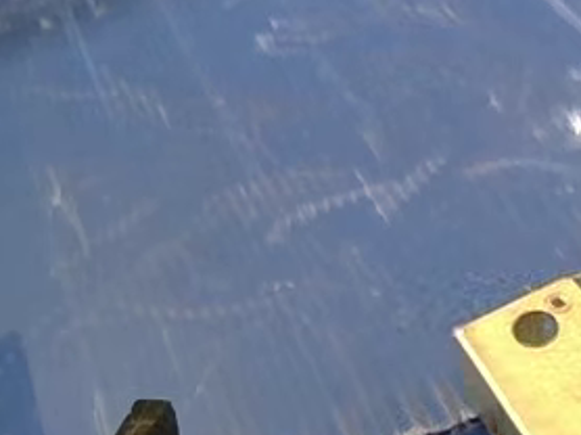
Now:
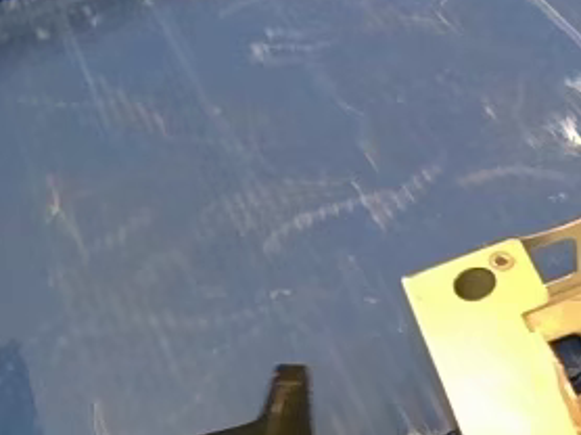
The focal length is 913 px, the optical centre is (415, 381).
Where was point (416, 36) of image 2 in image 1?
[422, 28]
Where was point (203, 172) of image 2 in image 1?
[206, 163]
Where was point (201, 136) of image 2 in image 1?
[205, 127]
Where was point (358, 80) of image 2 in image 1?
[363, 72]
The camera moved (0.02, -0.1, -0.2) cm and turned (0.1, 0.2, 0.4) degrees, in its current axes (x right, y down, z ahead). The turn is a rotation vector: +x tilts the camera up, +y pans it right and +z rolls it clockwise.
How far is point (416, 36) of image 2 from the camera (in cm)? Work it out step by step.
Same point in image 1: (422, 28)
Lens distortion: small
With the camera's turn undone = (422, 28) rotated by (-0.1, -0.2, -0.4) degrees = (416, 30)
Parallax in y = 30 − 36 = -6 px, too small to triangulate
Depth ≈ 25.9 cm
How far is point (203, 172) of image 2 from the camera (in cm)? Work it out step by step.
Same point in image 1: (206, 163)
Lens distortion: small
With the camera's turn undone = (206, 163) rotated by (-0.1, -0.2, -0.4) degrees = (201, 166)
Parallax in y = 166 − 172 = -6 px, too small to triangulate
Depth ≈ 23.5 cm
